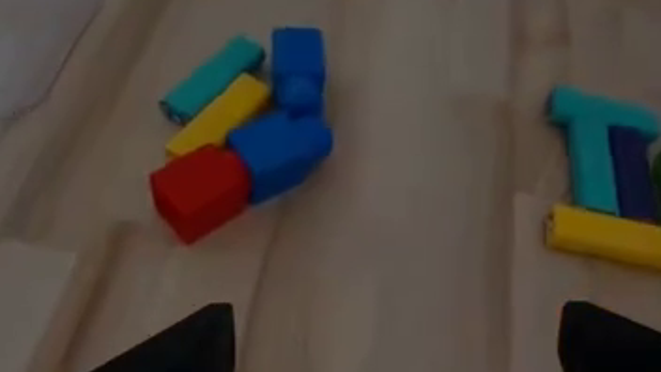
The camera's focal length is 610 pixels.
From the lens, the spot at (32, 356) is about 0.286 m away.
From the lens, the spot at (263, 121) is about 0.348 m away.
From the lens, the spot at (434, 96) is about 0.423 m away.
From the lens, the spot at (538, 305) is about 0.337 m away.
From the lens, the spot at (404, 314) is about 0.323 m away.
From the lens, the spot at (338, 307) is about 0.321 m away.
